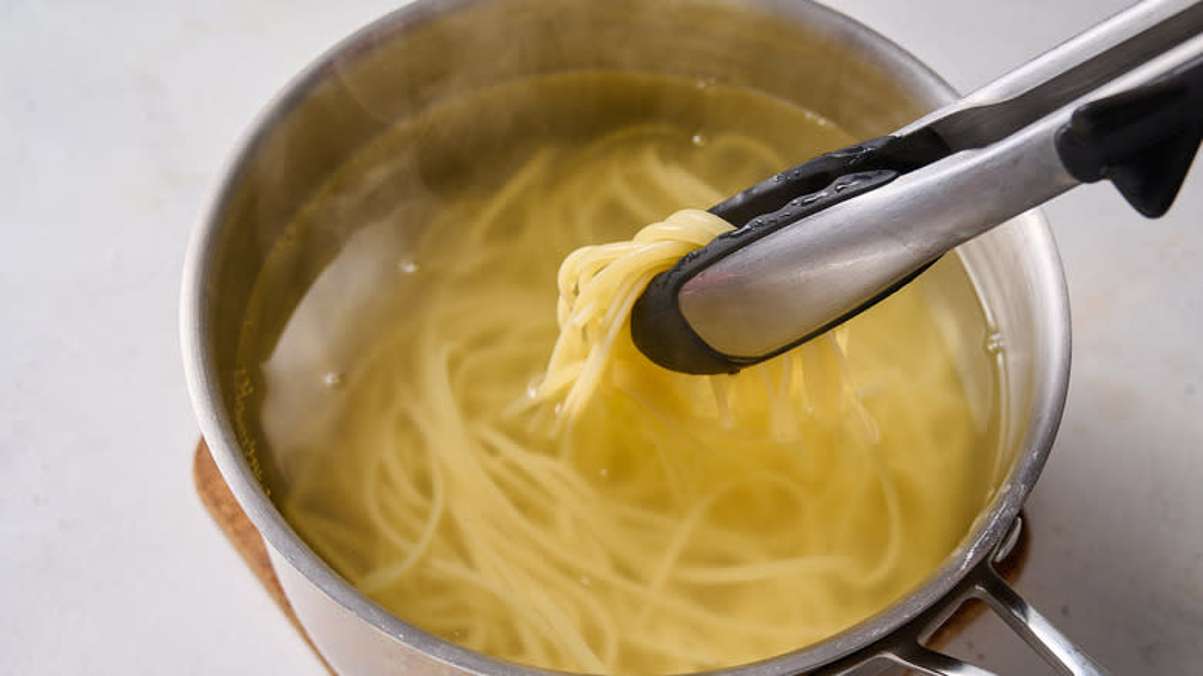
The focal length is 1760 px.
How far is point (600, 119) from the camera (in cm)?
48.8
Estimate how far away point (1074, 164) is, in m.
0.296
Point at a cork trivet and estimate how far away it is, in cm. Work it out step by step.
Location: (273, 588)
Edges: (212, 514), (1014, 576)
Span in the image = √((1014 - 212)² + (576 - 514)²) = 804 px
Physical span ≈ 20.0 cm
Distance = focal length × physical span / span in the image = 1760 × 20.0 / 804 = 43.8 cm
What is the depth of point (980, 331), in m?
0.441
